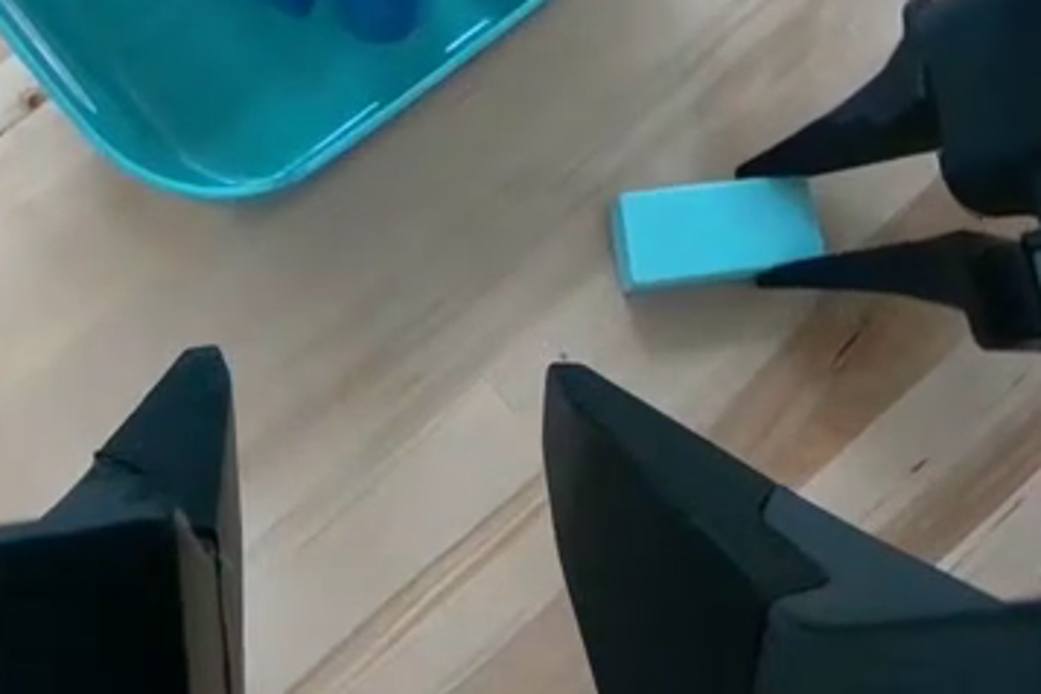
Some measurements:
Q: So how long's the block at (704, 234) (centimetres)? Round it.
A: Around 6 cm, longest side.
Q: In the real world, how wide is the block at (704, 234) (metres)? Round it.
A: Around 0.03 m, I'd say.
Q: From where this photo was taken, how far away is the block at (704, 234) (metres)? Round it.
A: That's 0.29 m.
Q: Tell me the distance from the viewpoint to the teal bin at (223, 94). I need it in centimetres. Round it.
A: Close to 31 cm.
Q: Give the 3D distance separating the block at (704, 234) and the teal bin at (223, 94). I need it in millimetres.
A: It's about 159 mm.
